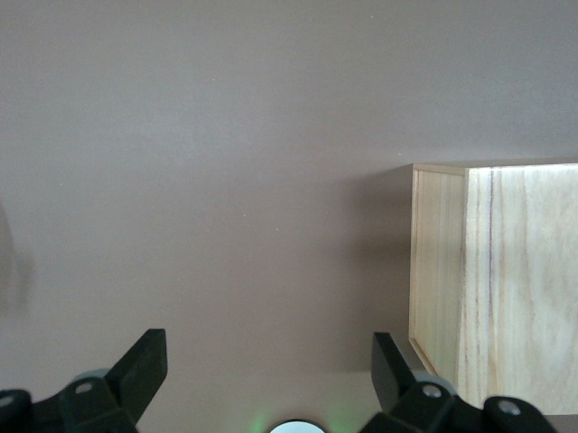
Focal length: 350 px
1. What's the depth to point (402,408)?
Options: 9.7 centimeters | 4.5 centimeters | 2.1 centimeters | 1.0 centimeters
9.7 centimeters
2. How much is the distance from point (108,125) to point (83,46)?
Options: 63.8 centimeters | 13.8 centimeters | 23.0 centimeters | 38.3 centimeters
13.8 centimeters
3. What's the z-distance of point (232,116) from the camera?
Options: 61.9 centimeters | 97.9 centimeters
61.9 centimeters
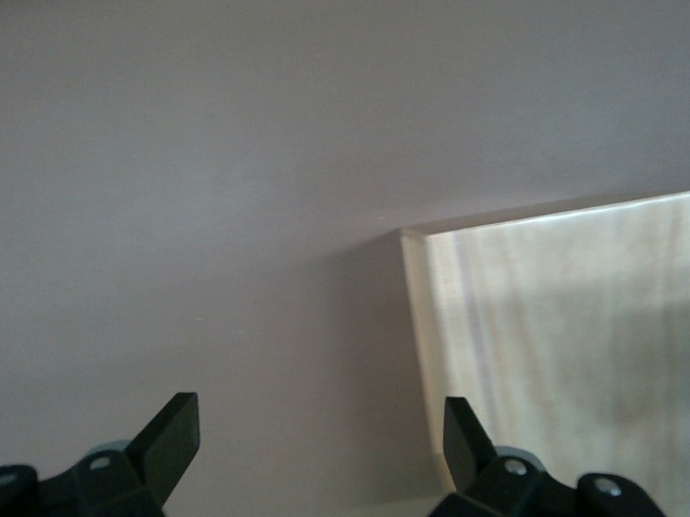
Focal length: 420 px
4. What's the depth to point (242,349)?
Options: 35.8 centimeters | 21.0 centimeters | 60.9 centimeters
60.9 centimeters
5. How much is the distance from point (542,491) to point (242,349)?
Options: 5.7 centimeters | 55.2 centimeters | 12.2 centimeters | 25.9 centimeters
55.2 centimeters
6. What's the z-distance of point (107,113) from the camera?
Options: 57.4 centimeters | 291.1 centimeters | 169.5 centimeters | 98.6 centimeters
57.4 centimeters
